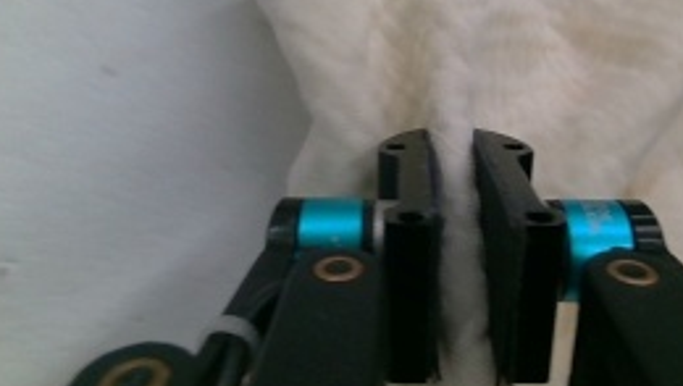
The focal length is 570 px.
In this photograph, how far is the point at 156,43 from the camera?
13.7 cm

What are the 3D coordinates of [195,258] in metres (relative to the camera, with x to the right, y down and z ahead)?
(-0.030, 0.013, 0.123)

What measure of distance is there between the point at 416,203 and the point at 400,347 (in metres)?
0.021

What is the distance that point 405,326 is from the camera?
3.21 inches

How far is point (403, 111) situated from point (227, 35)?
0.049m

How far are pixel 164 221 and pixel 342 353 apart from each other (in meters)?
0.076

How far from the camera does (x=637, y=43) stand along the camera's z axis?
0.156 m

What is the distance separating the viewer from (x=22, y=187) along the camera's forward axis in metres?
0.122

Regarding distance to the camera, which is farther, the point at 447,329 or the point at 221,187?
the point at 221,187

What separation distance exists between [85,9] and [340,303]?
109 millimetres

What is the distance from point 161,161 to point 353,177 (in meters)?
0.045

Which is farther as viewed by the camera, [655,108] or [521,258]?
[655,108]

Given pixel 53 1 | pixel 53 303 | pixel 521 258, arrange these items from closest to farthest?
1. pixel 521 258
2. pixel 53 303
3. pixel 53 1

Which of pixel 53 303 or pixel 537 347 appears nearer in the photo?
pixel 537 347

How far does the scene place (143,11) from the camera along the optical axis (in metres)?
0.139

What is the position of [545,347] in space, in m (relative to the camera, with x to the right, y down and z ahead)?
(0.029, 0.022, 0.081)

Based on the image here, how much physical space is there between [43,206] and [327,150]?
0.059 m

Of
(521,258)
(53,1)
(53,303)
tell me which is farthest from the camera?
(53,1)

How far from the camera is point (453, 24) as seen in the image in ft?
0.456

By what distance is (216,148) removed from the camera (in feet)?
0.430

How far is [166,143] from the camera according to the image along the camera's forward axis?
130 millimetres

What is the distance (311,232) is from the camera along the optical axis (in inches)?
3.31

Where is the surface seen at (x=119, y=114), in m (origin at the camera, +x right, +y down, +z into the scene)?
(-0.049, -0.018, 0.130)
